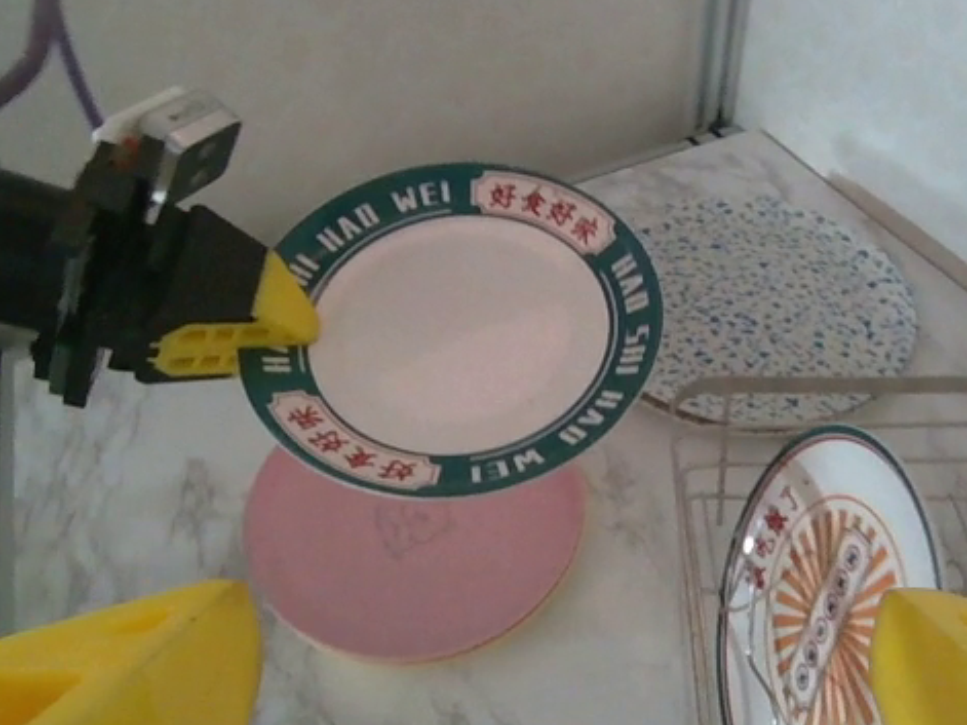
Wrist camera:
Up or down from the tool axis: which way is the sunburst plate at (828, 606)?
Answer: down
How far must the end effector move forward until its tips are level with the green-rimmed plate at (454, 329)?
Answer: approximately 0.255 m
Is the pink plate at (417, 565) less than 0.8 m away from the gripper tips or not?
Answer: yes
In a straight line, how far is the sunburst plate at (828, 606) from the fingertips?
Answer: approximately 0.313 m
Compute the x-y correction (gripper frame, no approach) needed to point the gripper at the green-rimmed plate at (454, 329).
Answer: 0.050 m left / 0.085 m down
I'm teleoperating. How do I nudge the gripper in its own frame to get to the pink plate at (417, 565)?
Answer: 0.087 m left / 0.258 m down / 0.297 m forward
